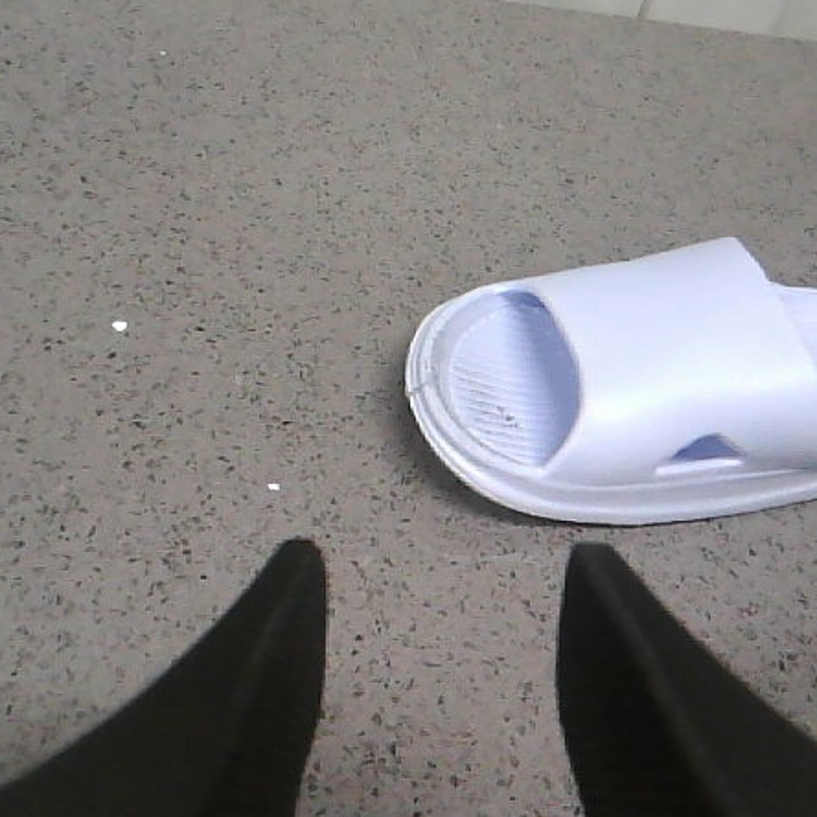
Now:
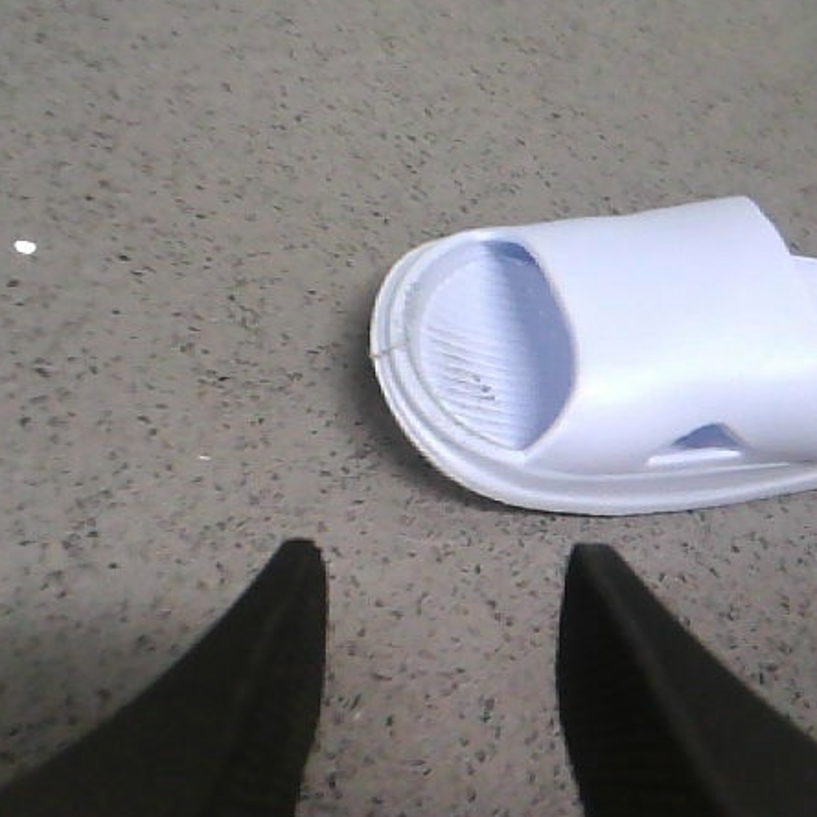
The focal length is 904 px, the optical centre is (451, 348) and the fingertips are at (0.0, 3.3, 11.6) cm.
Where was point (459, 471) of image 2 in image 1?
[487, 487]
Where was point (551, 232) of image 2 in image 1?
[558, 280]
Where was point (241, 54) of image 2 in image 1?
[289, 153]
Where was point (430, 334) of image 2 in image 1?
[457, 374]
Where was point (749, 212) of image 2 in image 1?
[734, 250]
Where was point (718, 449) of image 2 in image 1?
[721, 459]
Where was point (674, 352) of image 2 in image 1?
[669, 374]
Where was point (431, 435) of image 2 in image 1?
[460, 456]
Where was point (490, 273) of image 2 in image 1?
[511, 320]
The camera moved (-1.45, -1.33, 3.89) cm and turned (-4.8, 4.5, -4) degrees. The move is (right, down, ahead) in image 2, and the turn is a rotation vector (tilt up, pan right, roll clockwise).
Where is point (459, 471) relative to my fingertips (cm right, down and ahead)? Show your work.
Same point in image 1: (487, 487)
Lens distortion: small
Without the rotation = (487, 487) rotated by (4.8, -4.5, 4) degrees = (409, 410)
Shift in y = 410 - 471 = -61 px
Pixels from centre = 410 - 348 = 62 px
Depth = (focal length × move down - pixels from centre × move ahead) / shift = (904 × (-1.33) - 62 × 3.89) / (-61) = (-1202.32 - 241.18) / (-61) = -1443.5 / (-61) = 23.7 cm
Right of the camera = (x - centre x) × depth / focal length = (459 - 451) × 23.7 / 904 = 0.2 cm
Down from the camera = (y - centre y) × depth / focal length = (471 - 348) × 23.7 / 904 = 3.2 cm
Offset = (right, down, depth) - fingertips = (0.2, 3.2, 23.7) - (0.0, 3.3, 11.6) = (0.2, -0.1, 12.1) cm
If I closed now, would that point be between the fingertips? no
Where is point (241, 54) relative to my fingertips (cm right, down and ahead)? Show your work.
Same point in image 1: (289, 153)
Lens distortion: small, but the point shifts too little to triangulate reliably
Estimated depth ≈ 32.5 cm
Right of the camera = (x - centre x) × depth / focal length = (241 - 451) × 32.5 / 904 = -7.5 cm
Down from the camera = (y - centre y) × depth / focal length = (54 - 348) × 32.5 / 904 = -10.6 cm
Offset = (right, down, depth) - fingertips = (-7.5, -10.6, 32.5) - (0.0, 3.3, 11.6) = (-7.5, -13.9, 20.9) cm
If I closed now, would that point be between the fingertips? no
